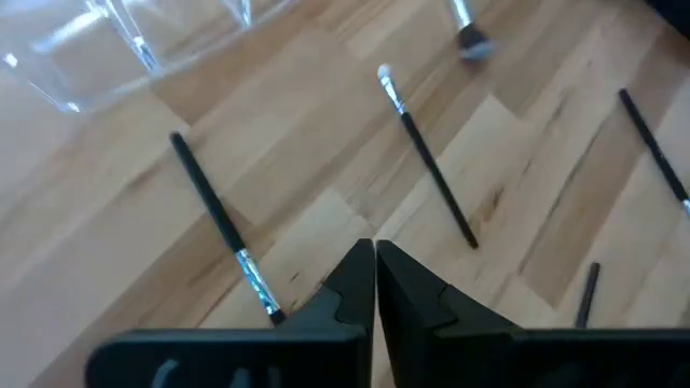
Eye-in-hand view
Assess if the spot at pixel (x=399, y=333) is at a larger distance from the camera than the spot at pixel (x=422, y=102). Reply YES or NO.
NO
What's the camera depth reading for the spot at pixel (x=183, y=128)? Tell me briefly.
About 8.5 inches.
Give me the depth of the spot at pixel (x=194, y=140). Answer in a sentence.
The spot at pixel (x=194, y=140) sits about 8.5 inches away.
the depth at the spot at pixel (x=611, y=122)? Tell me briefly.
About 11.4 inches.
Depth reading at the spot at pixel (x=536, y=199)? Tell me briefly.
Approximately 10.2 inches.
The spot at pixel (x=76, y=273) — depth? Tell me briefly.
Somewhere near 7.4 inches.
